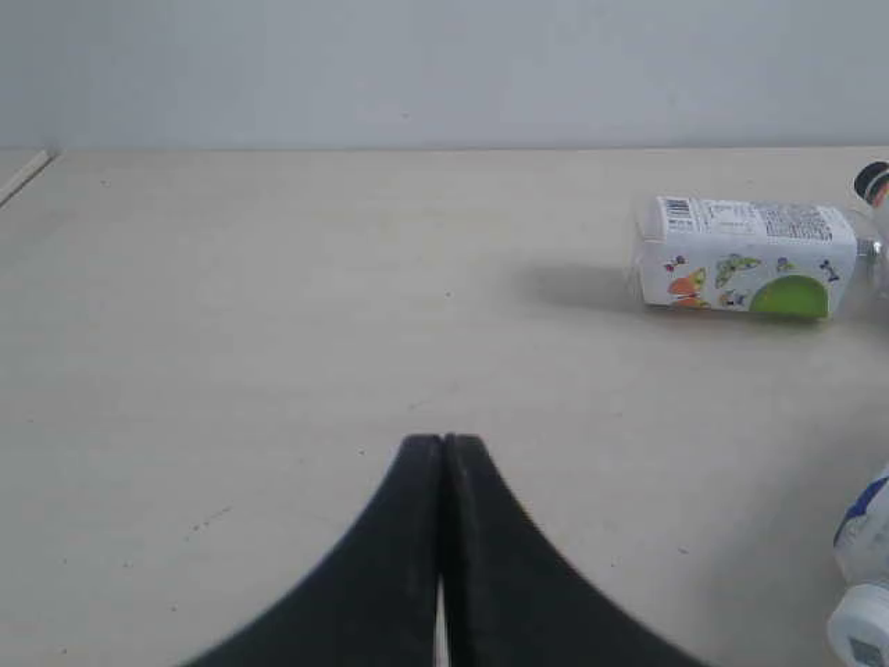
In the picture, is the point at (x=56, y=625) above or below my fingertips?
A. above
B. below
B. below
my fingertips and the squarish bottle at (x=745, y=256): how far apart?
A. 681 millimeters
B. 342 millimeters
B. 342 millimeters
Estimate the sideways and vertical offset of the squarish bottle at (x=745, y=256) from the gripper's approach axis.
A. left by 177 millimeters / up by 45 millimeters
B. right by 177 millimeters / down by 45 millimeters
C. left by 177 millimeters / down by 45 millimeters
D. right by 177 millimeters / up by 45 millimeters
B. right by 177 millimeters / down by 45 millimeters
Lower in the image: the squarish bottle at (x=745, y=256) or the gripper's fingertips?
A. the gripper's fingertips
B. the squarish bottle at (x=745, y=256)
A. the gripper's fingertips
